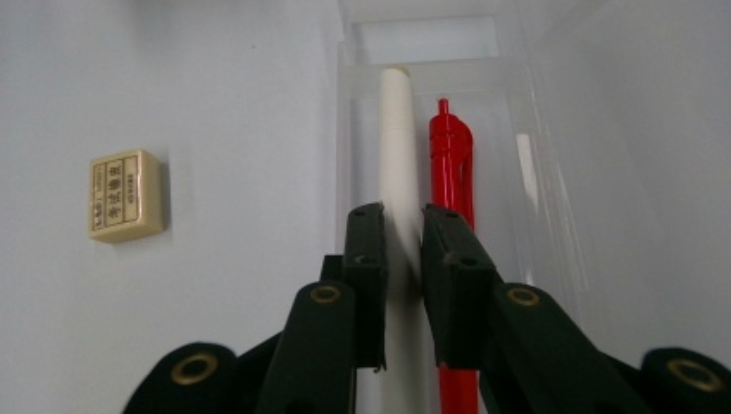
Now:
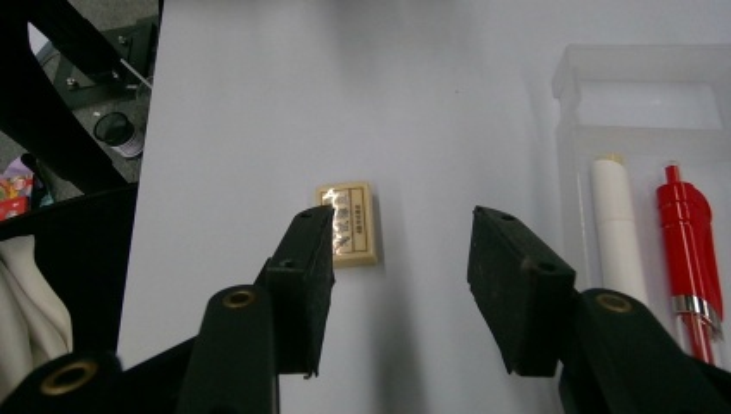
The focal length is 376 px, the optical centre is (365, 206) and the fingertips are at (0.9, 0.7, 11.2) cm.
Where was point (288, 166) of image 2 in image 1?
[76, 143]
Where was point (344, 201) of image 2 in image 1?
[117, 171]
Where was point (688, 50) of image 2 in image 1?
out of view
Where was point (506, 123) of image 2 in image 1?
[299, 73]
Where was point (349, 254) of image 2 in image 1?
[117, 225]
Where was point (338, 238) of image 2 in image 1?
[109, 210]
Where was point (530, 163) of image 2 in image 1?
[320, 109]
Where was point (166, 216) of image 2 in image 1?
out of view
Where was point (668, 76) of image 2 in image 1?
[453, 12]
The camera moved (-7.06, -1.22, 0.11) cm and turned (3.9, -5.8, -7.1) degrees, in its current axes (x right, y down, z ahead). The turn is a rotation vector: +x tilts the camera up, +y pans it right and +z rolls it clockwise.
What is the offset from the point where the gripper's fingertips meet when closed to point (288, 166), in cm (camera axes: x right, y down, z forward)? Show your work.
In image 1: (76, 143)
Lens distortion: small
Corrected for the turn = (76, 143) rotated by (-3.9, 5.8, 7.1) degrees = (143, 142)
Disparity in x = 143 - 288 = -145 px
Pixels from centre = 143 - 365 = -222 px
Depth = (focal length * move right - pixels from centre * move ahead) / disparity = (376 * (-7.06) - (-222) * 0.11) / (-145) = (-2654.56 - (-24.42)) / (-145) = -2630.14 / (-145) = 18.1 cm
Right of the camera = (x - centre x) * depth / focal length = (288 - 365) * 18.1 / 376 = -3.7 cm
Down from the camera = (y - centre y) * depth / focal length = (166 - 206) * 18.1 / 376 = -1.9 cm
Offset = (right, down, depth) - fingertips = (-3.7, -1.9, 18.1) - (0.9, 0.7, 11.2) = (-4.6, -2.6, 6.9) cm
Would closing now pinch that exact spot? no
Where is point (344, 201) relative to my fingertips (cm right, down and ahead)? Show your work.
In image 1: (117, 171)
Lens distortion: small
Corrected for the turn = (117, 171) rotated by (-3.9, 5.8, 7.1) degrees = (174, 172)
Disparity in x = 174 - 344 = -170 px
Pixels from centre = 174 - 365 = -191 px
Depth = (focal length * move right - pixels from centre * move ahead) / disparity = (376 * (-7.06) - (-191) * 0.11) / (-170) = (-2654.56 - (-21.01)) / (-170) = -2633.55 / (-170) = 15.5 cm
Right of the camera = (x - centre x) * depth / focal length = (344 - 365) * 15.5 / 376 = -0.9 cm
Down from the camera = (y - centre y) * depth / focal length = (201 - 206) * 15.5 / 376 = -0.2 cm
Offset = (right, down, depth) - fingertips = (-0.9, -0.2, 15.5) - (0.9, 0.7, 11.2) = (-1.8, -0.9, 4.3) cm
Would closing now pinch that exact spot? no
